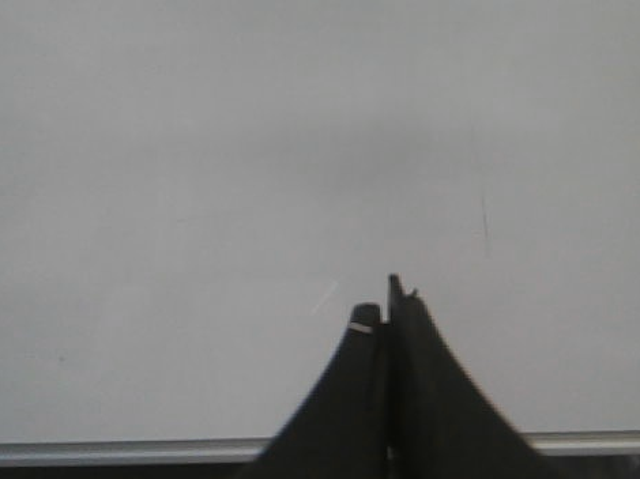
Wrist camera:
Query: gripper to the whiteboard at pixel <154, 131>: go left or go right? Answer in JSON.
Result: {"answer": "left"}
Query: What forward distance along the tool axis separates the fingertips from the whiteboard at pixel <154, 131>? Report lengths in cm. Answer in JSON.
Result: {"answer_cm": 26.1}
